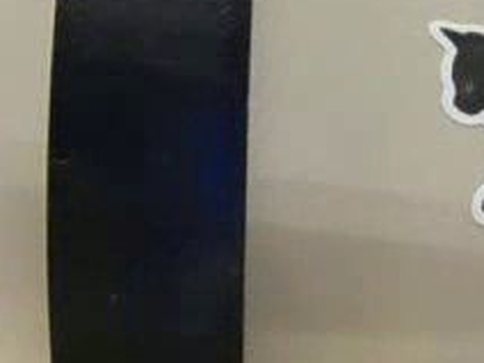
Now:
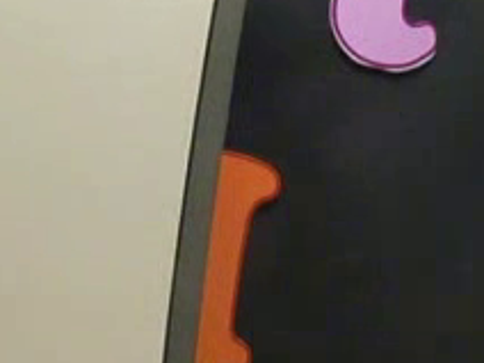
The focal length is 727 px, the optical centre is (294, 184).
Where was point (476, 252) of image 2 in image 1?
out of view
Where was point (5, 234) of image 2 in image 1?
out of view
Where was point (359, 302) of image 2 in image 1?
out of view
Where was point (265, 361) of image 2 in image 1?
out of view
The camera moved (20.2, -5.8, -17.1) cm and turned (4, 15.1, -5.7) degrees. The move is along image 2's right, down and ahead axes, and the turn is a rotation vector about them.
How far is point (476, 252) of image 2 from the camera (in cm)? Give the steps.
In image 1: out of view, so can't triangulate
Depth ≈ 95.4 cm
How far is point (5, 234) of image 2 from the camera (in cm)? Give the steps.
In image 1: out of view, so can't triangulate
Depth ≈ 36.0 cm
